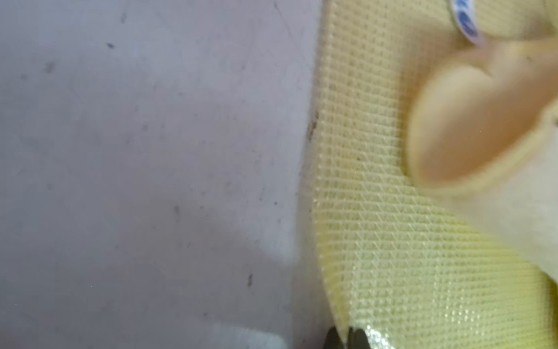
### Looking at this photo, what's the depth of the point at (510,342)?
0.120 m

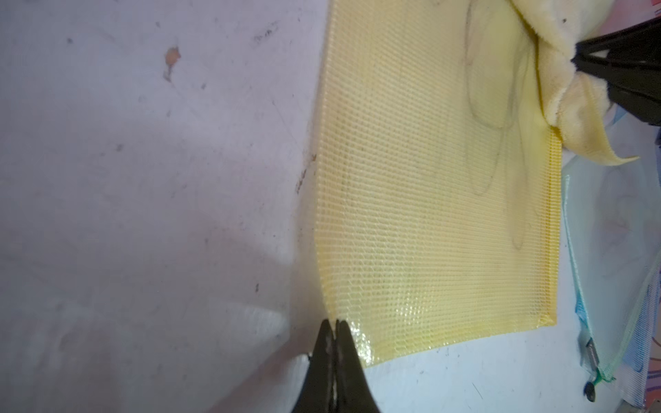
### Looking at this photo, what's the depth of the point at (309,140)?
0.095 m

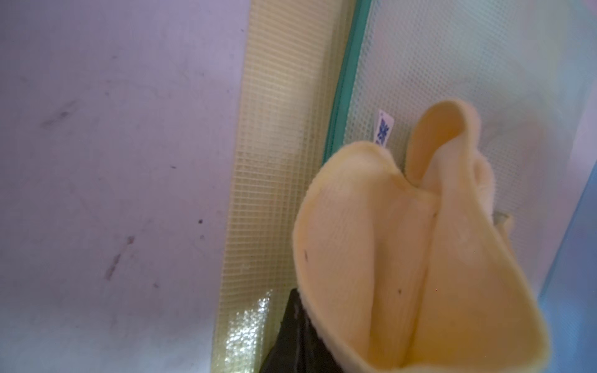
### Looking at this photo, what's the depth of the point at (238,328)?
0.100 m

